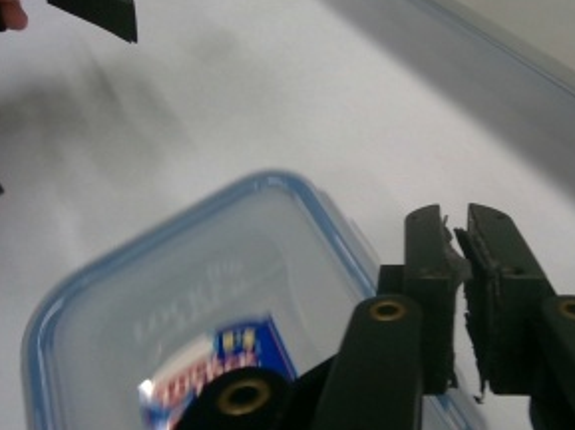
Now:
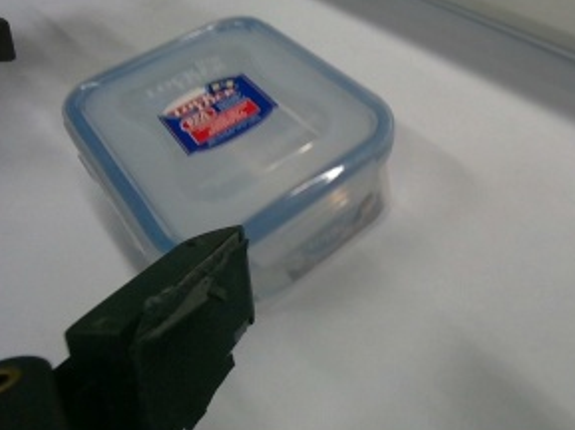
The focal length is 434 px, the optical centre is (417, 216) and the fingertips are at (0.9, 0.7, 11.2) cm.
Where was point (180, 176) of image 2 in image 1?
out of view
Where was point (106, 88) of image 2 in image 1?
[82, 301]
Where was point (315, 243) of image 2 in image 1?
out of view
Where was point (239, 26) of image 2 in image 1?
[279, 186]
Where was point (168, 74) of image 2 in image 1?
[168, 294]
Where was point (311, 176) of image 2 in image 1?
out of view
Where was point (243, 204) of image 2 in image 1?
out of view
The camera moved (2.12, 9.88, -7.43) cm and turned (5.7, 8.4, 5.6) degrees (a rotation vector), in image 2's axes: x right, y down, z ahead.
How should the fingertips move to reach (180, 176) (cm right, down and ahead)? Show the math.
In image 1: out of view, so can't triangulate
Depth: about 14.5 cm
Right of the camera = (x - centre x) * depth / focal length = (180 - 417) * 14.5 / 434 = -7.9 cm
Down from the camera = (y - centre y) * depth / focal length = (176 - 216) * 14.5 / 434 = -1.3 cm
Offset = (right, down, depth) - fingertips = (-7.9, -1.3, 14.5) - (0.9, 0.7, 11.2) = (-8.8, -2.0, 3.3) cm
Is that point where the fingertips would close? no
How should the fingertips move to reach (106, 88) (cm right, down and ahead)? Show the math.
In image 1: (82, 301)
Lens distortion: small
Without the rotation = (82, 301) rotated by (-5.7, -8.4, -5.6) degrees = (-32, 404)
Shift in y = 404 - 88 = 316 px
Pixels from centre = 404 - 216 = 188 px
Depth = (focal length * move down - pixels from centre * move ahead) / shift = (434 * 9.88 - 188 * (-7.43)) / 316 = (4287.92 - (-1396.84)) / 316 = 5684.76 / 316 = 18.0 cm
Right of the camera = (x - centre x) * depth / focal length = (106 - 417) * 18.0 / 434 = -12.9 cm
Down from the camera = (y - centre y) * depth / focal length = (88 - 216) * 18.0 / 434 = -5.3 cm
Offset = (right, down, depth) - fingertips = (-12.9, -5.3, 18.0) - (0.9, 0.7, 11.2) = (-13.8, -6.0, 6.8) cm
Is that point where the fingertips would close? no
